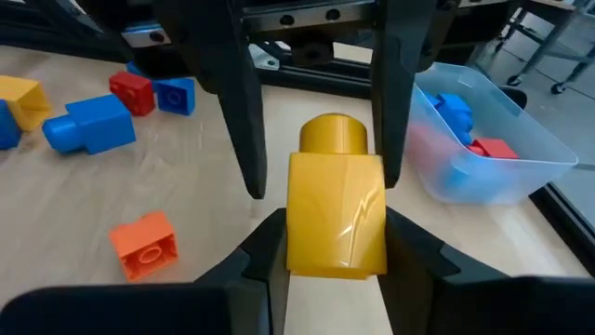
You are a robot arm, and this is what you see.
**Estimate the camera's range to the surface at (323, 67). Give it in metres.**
0.423 metres

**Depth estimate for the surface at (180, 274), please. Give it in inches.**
7.6 inches

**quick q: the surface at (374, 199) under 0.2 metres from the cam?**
yes

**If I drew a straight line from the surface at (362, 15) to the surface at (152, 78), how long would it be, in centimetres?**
11.1 centimetres

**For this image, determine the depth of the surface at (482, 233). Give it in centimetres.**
28.2 centimetres

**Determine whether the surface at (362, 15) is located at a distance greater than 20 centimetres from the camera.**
no

